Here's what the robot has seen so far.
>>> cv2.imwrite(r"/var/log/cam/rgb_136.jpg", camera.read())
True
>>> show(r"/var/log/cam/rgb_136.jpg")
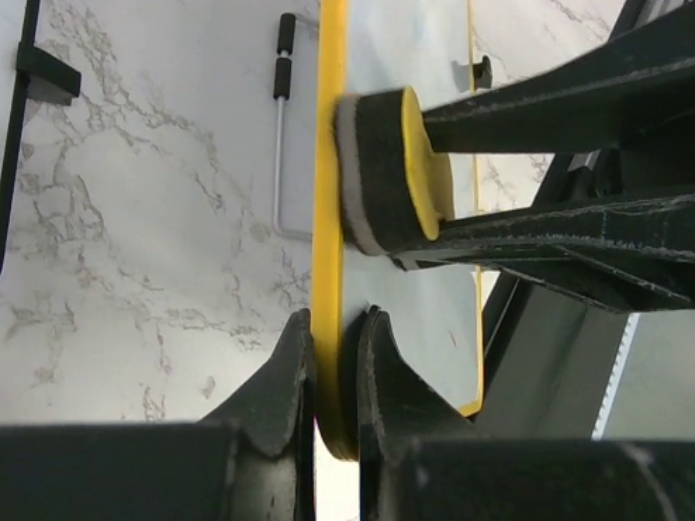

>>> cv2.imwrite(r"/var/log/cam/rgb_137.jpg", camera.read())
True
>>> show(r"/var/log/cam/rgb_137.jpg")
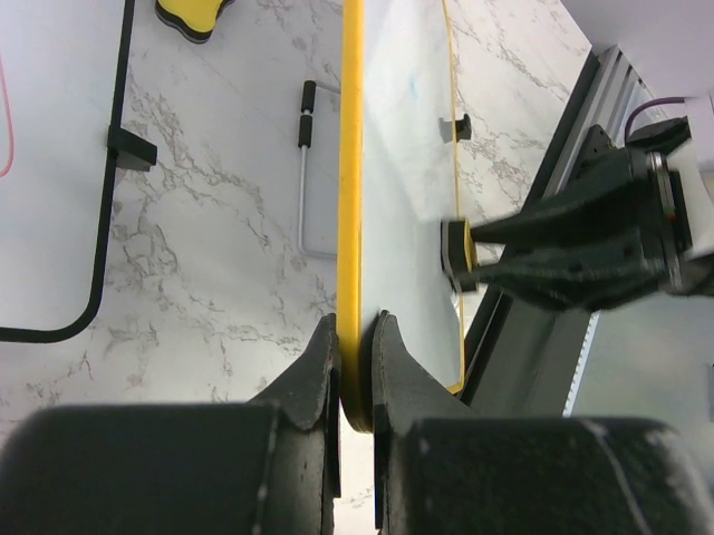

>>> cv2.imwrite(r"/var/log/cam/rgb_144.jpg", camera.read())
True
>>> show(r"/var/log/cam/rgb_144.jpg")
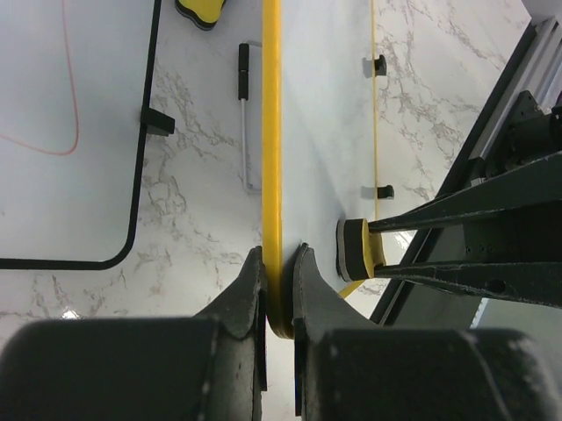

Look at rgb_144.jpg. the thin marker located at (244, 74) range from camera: 13.3 inches.
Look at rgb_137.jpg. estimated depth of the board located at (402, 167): 7.7 inches.
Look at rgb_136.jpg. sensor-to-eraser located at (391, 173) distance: 4.7 inches.
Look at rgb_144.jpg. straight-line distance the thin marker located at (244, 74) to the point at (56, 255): 9.1 inches.
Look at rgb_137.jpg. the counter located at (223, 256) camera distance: 12.0 inches.
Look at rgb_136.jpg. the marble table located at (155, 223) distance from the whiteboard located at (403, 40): 6.7 inches.
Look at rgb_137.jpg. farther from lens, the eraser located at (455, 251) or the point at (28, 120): The eraser located at (455, 251).
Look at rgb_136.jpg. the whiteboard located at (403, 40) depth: 7.6 inches.
